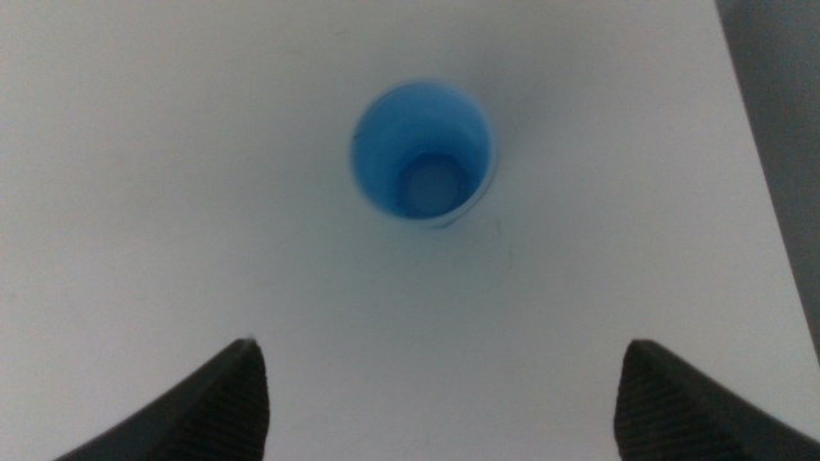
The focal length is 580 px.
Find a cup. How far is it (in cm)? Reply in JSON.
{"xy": [423, 153], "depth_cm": 34.2}
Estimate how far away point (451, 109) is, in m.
0.286
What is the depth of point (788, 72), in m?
0.526
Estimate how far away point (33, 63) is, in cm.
40.2
